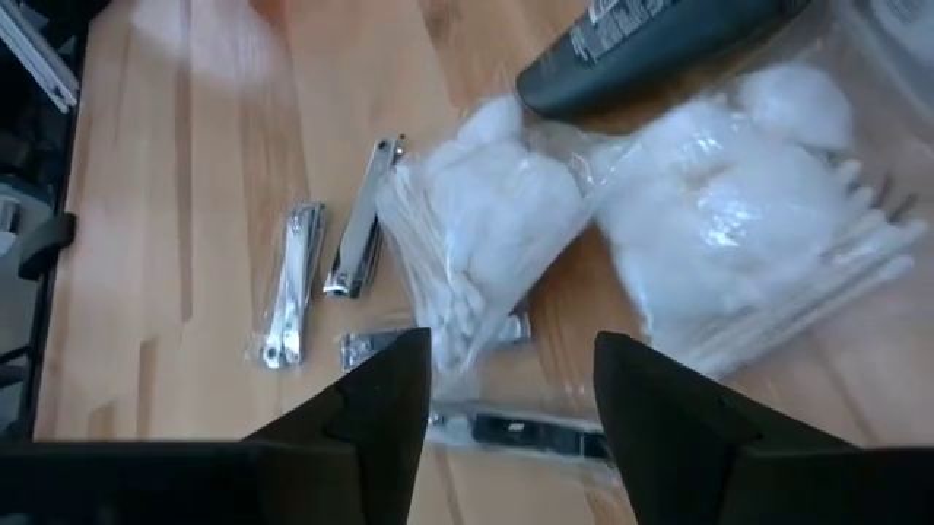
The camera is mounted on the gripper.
For the jaws to point directly at the white packets at (504, 241), the camera frame direction is up.
The side of the gripper that the clippers at (358, 236) is on is the left.
The forward distance from the fingertips along the gripper's axis to the white packets at (504, 241) is 4.1cm.
